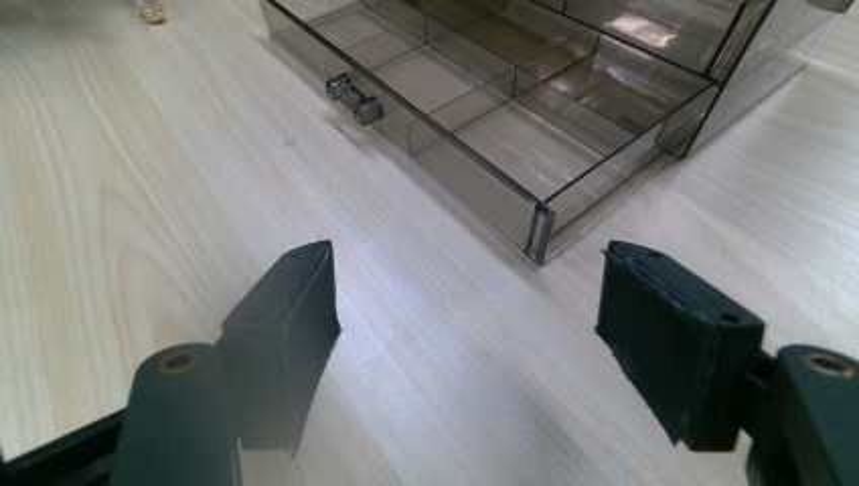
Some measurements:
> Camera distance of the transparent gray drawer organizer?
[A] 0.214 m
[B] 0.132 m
[A]
